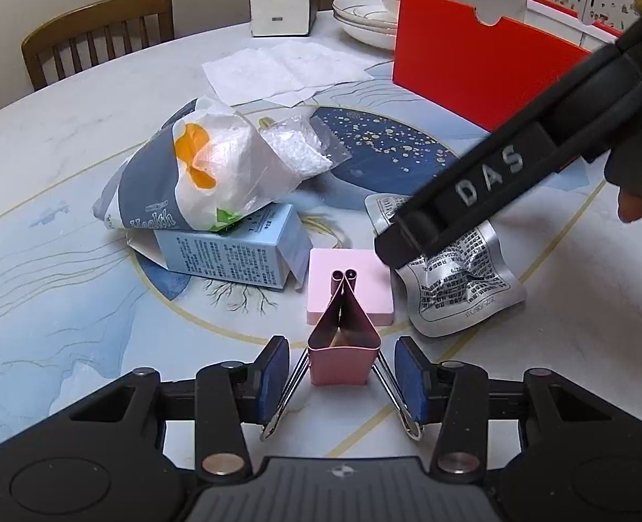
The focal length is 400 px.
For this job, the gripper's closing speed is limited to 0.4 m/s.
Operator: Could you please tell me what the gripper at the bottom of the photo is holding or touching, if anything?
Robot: A pink binder clip
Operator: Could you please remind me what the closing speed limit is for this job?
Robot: 0.4 m/s
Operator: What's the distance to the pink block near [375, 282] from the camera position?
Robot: ~19.8 cm
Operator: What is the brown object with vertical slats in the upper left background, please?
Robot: A wooden chair
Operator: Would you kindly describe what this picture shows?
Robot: A black gripper holds a pink binder clip over a patterned table scattered with a light blue box, crumpled packaging, a silver packet, white tissues, dishes and a red box, while a black arm marked DAS reaches in from the right.
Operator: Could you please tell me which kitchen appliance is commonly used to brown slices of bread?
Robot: A toaster
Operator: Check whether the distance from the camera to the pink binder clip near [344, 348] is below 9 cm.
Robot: No
